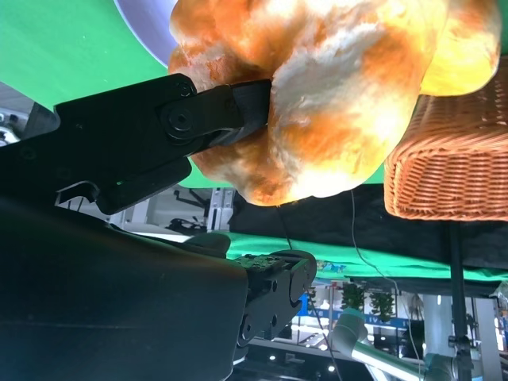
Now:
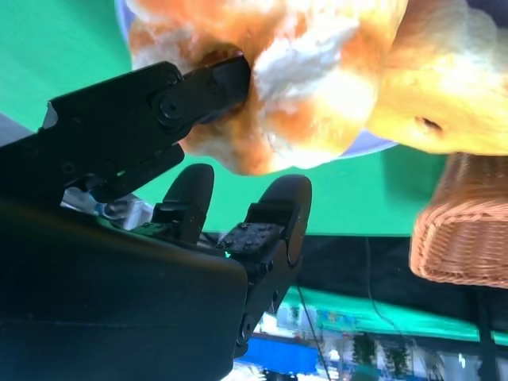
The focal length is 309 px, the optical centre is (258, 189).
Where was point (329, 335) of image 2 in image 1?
[319, 284]
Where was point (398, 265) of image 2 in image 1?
[380, 213]
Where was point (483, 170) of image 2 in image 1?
[445, 111]
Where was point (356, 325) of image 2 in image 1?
[342, 270]
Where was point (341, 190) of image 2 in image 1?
hidden
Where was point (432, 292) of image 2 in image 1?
[411, 236]
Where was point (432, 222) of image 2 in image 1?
[398, 159]
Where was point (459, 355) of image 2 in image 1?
[436, 293]
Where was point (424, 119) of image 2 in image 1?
hidden
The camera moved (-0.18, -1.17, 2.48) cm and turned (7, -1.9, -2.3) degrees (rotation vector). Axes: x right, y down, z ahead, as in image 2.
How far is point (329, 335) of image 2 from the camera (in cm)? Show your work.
In image 1: (319, 284)
Lens distortion: small
Corrected for the turn = (319, 284) rotated by (-7, 1.9, 2.3) degrees = (328, 331)
Parallax in y = 331 - 335 = -4 px, too small to triangulate
Estimated depth ≈ 91.7 cm
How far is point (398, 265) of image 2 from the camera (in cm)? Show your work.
In image 1: (380, 213)
Lens distortion: small
Corrected for the turn = (380, 213) rotated by (-7, 1.9, 2.3) degrees = (393, 257)
Parallax in y = 257 - 265 = -8 px, too small to triangulate
Estimated depth ≈ 74.1 cm
